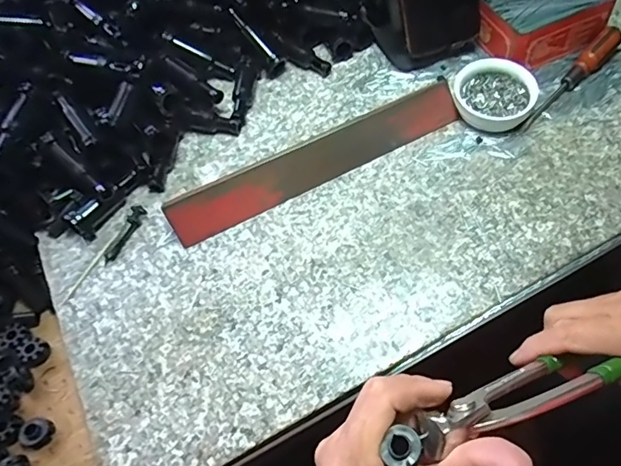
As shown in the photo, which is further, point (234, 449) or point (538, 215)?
point (538, 215)

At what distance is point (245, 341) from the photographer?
36.5 cm

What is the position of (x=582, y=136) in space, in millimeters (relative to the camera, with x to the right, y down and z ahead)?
(246, -88, 413)

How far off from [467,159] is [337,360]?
207mm

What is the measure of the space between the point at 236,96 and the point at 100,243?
0.172m

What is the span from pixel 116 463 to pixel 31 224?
217mm

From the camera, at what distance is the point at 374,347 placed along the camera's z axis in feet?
1.134

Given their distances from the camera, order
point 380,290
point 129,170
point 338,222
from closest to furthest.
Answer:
point 380,290 → point 338,222 → point 129,170

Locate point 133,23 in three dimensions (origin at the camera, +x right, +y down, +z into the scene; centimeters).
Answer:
(-15.6, -19.2, 49.9)

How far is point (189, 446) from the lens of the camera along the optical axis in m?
0.334

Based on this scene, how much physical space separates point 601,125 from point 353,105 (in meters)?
0.231

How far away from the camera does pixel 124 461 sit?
0.337 metres

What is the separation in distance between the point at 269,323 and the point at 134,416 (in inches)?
4.11

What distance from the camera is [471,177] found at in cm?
40.8

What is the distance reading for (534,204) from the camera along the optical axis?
1.262 feet

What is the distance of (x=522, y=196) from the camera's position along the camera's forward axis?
390mm

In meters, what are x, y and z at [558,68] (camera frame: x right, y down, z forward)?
(0.246, -0.164, 0.459)

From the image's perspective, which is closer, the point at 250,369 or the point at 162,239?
the point at 250,369

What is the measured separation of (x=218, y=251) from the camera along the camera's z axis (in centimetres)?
40.9

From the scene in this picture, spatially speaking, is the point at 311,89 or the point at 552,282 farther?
the point at 311,89

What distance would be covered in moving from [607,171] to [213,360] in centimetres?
35.4

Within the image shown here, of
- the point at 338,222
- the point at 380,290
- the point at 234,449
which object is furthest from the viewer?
the point at 338,222

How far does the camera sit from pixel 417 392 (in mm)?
227
